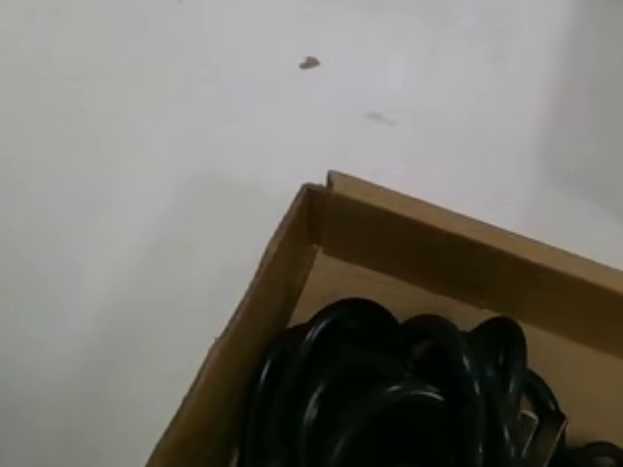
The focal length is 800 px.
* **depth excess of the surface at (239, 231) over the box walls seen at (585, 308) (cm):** 4
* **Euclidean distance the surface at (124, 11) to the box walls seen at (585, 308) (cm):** 21
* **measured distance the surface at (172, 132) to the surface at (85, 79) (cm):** 4
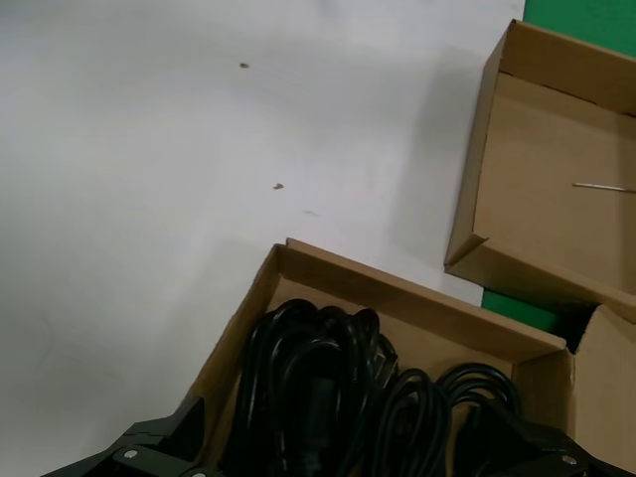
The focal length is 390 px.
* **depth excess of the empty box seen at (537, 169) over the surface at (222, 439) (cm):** 12
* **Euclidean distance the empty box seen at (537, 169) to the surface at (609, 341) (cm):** 17
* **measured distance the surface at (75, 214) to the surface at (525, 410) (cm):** 34
